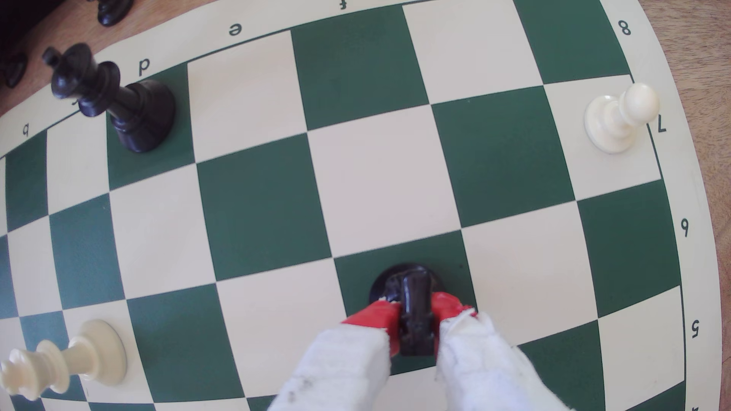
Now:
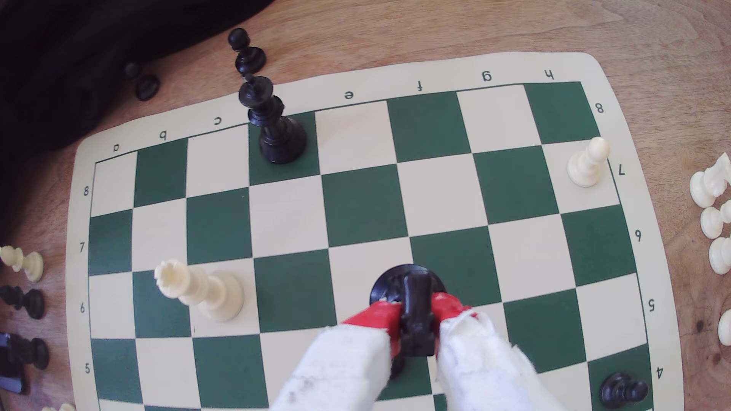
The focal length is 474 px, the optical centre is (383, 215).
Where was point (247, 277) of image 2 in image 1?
[124, 327]
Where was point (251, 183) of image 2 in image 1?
[112, 186]
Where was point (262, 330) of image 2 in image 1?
[155, 399]
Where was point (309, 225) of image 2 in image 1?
[188, 245]
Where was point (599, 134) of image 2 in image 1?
[628, 69]
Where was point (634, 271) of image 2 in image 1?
[678, 282]
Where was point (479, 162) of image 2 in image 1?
[442, 119]
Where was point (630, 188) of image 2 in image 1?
[673, 153]
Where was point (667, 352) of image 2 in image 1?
[705, 389]
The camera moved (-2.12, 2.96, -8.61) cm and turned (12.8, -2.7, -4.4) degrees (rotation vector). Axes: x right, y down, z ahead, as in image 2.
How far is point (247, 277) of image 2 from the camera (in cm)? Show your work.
In image 1: (124, 327)
Lens distortion: too large to triangulate
Depth by eye ~ 21.1 cm
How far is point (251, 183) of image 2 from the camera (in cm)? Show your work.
In image 1: (112, 186)
Lens distortion: too large to triangulate
Depth by eye ~ 22.5 cm
